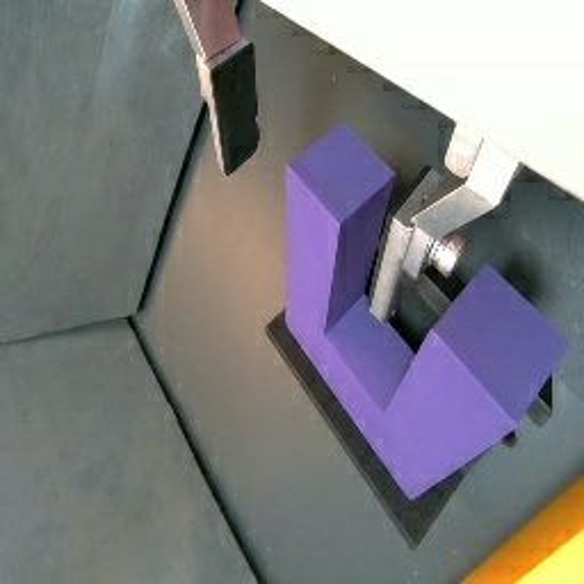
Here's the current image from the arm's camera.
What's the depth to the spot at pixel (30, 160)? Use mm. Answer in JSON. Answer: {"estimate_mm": 304}
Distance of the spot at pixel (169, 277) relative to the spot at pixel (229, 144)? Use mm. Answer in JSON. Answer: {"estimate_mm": 212}
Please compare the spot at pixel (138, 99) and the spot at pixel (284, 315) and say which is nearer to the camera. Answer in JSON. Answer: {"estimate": "spot at pixel (284, 315)"}
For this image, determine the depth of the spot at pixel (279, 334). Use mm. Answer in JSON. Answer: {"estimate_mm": 221}
